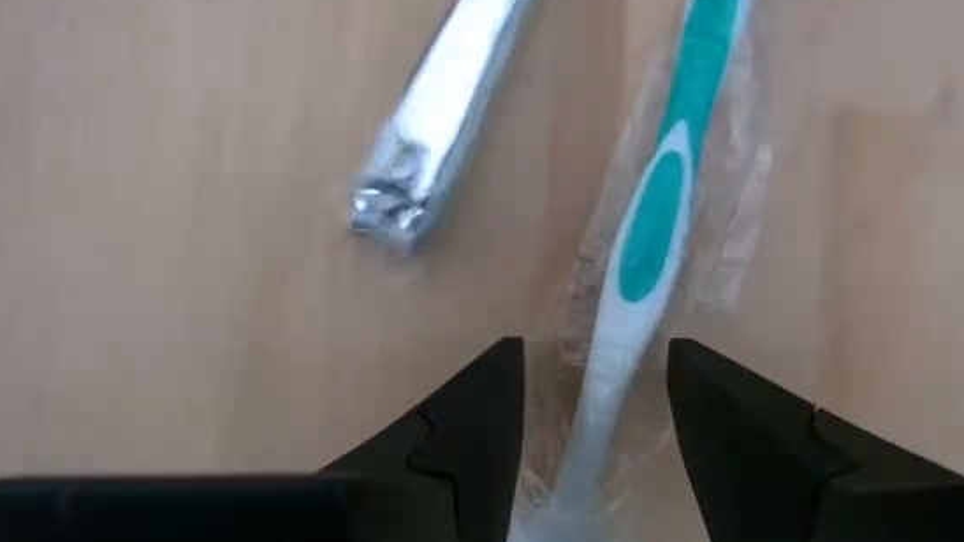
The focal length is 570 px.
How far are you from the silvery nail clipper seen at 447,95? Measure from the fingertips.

Approximately 6.1 centimetres

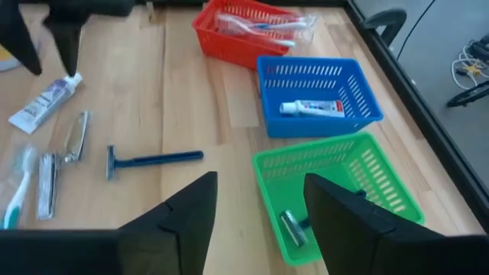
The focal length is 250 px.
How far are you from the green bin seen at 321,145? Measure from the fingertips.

Approximately 19.1 centimetres

